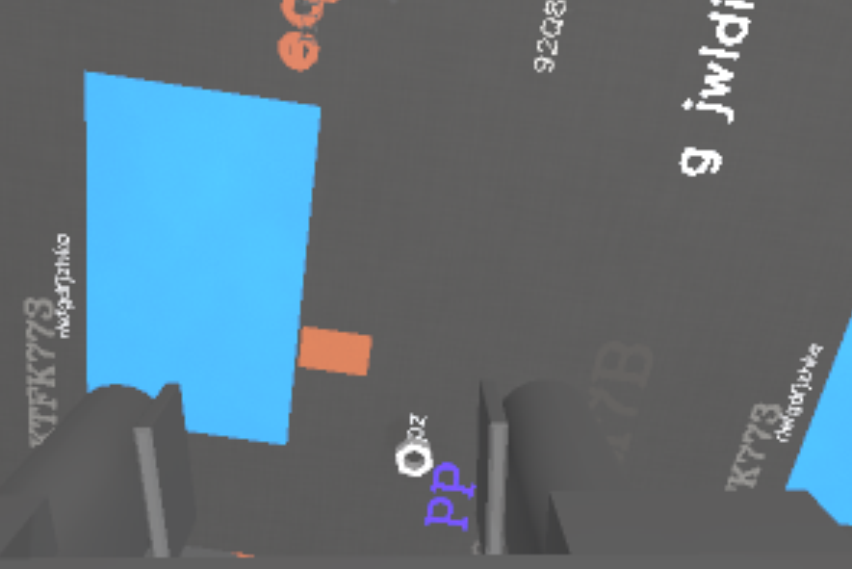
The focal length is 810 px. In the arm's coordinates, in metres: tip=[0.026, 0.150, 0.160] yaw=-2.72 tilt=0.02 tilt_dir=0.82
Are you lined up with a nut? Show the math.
Nut: pixel (414, 466)
Where the gripper would land: (373, 258)
Error right in the image ≈ 0.011 m
Error up in the image ≈ -0.062 m
Image right, in the arm's axes = (cos(yaw), sin(yaw)) = (cos(-2.72), sin(-2.72)) = (-0.912, -0.409)
Image up, in the arm's axes = (-sin(yaw), cos(yaw)) = (0.409, -0.912)
Move = error right * image right + error up * image up = 0.011 * (-0.912, -0.409) + (-0.062) * (0.409, -0.912) = (-0.035, 0.052) m
Goal = tip + move = (0.026, 0.150) + (-0.035, 0.052) = (-0.009, 0.202) m
Distance to move = sqrt((-0.035)^2 + 0.052^2) = 0.063 m
Lined up (within 0.02 m)? 0.063 >= 0.02, so no
